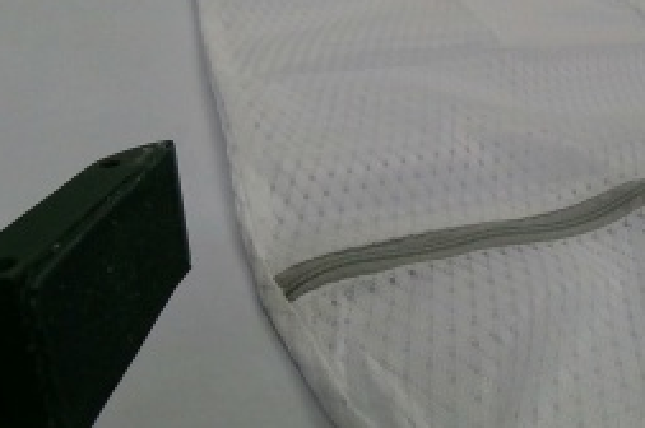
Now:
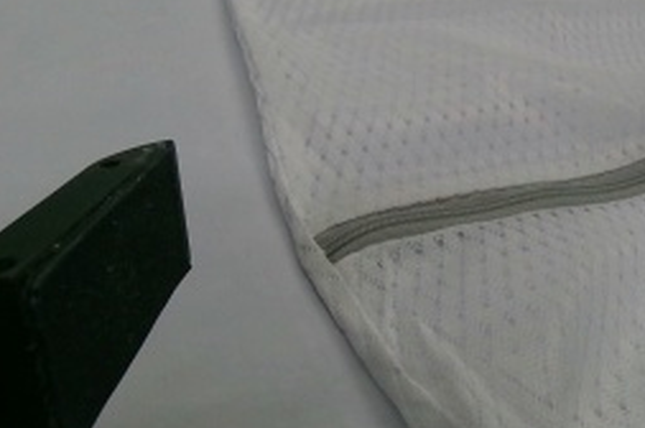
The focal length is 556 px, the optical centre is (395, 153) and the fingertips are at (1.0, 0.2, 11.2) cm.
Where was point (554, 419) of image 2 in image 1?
out of view
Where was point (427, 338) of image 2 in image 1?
[373, 370]
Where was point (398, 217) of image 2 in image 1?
[353, 258]
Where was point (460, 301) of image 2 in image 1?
[406, 336]
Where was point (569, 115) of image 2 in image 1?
[523, 158]
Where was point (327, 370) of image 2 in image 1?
[281, 403]
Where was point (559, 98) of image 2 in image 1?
[513, 141]
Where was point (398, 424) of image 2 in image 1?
out of view
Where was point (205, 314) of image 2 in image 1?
[169, 352]
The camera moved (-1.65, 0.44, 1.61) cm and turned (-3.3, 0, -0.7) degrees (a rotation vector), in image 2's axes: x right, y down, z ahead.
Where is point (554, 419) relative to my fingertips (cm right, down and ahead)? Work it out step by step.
In image 1: out of view, so can't triangulate
Depth ≈ 15.0 cm
Right of the camera = (x - centre x) · depth / focal length = (554 - 395) · 15.0 / 556 = 4.3 cm
Down from the camera = (y - centre y) · depth / focal length = (419 - 153) · 15.0 / 556 = 7.2 cm
Offset = (right, down, depth) - fingertips = (4.3, 7.2, 15.0) - (1.0, 0.2, 11.2) = (3.3, 7.0, 3.8) cm
Would closing now pinch that exact spot? no
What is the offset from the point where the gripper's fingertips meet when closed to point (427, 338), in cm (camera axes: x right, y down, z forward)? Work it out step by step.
In image 1: (373, 370)
Lens distortion: small
Without the rotation = (373, 370) rotated by (3.3, 0, 0.7) degrees = (371, 334)
Disparity in x = 371 - 427 = -56 px
Pixels from centre = 371 - 395 = -24 px
Depth = (focal length · move right - pixels from centre · move ahead) / disparity = (556 · (-1.65) - (-24) · 1.61) / (-56) = (-917.4 - (-38.64)) / (-56) = -878.76 / (-56) = 15.7 cm
Right of the camera = (x - centre x) · depth / focal length = (427 - 395) · 15.7 / 556 = 0.9 cm
Down from the camera = (y - centre y) · depth / focal length = (338 - 153) · 15.7 / 556 = 5.2 cm
Offset = (right, down, depth) - fingertips = (0.9, 5.2, 15.7) - (1.0, 0.2, 11.2) = (-0.1, 5.0, 4.5) cm
Would closing now pinch that exact spot? no
